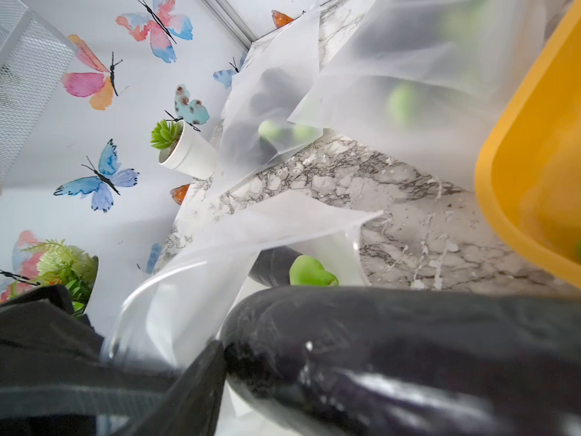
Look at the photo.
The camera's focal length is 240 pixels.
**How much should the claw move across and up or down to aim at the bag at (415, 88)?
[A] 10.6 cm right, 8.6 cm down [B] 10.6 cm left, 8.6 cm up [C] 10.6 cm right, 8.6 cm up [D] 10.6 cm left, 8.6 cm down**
C

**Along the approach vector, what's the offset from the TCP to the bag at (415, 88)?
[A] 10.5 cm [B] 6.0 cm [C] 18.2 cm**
C

